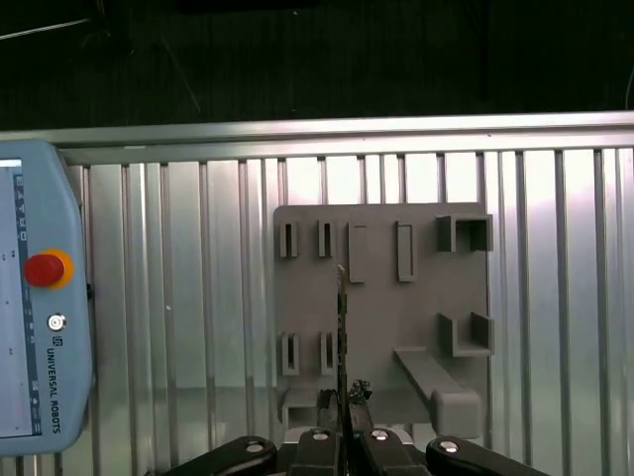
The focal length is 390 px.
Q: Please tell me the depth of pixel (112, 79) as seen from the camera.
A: The camera is 46.2 inches from pixel (112, 79).
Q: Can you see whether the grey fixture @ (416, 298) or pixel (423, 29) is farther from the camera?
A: Pixel (423, 29).
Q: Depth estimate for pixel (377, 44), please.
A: Maybe 46.4 inches.
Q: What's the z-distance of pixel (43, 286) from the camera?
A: It's roughly 13.5 inches from the lens.
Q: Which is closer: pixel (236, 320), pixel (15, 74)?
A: Pixel (236, 320).
